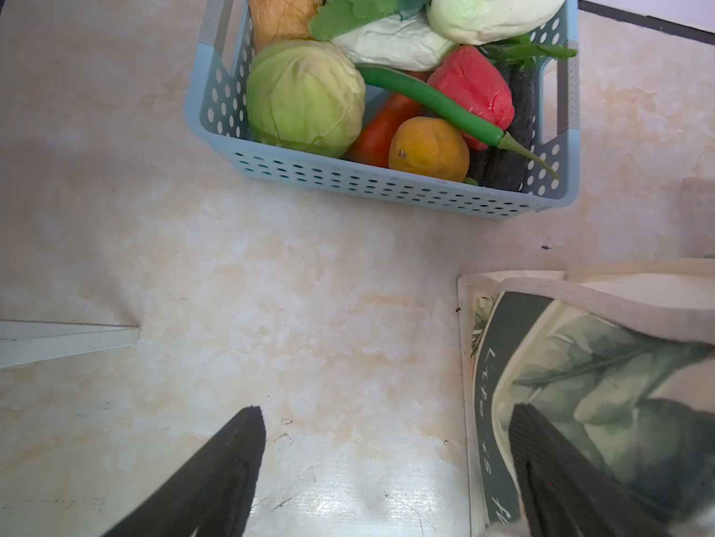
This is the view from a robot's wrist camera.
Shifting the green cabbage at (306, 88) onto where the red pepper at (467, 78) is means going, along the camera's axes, 12.3 centimeters right, 2.7 centimeters up and 4.0 centimeters forward.
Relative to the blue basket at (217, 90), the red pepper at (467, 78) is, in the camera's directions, 19.1 centimeters right, 2.3 centimeters up and 3.0 centimeters forward.
